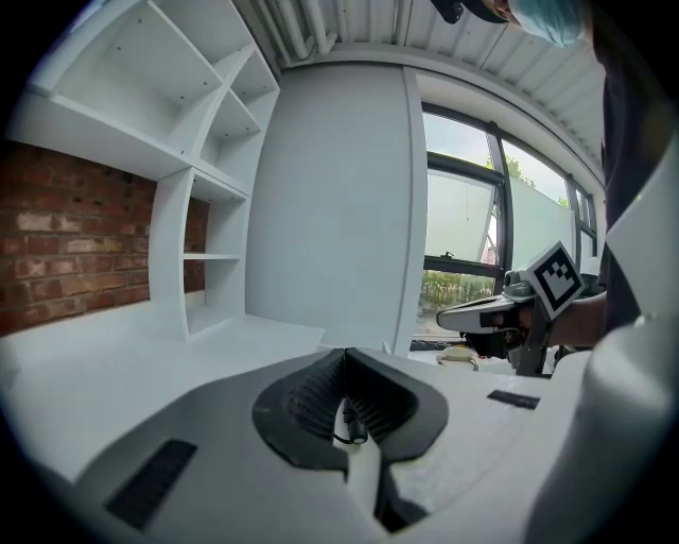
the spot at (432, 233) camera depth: 1.316 m
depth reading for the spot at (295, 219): 0.904 m
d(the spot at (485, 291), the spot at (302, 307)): 1.595 m
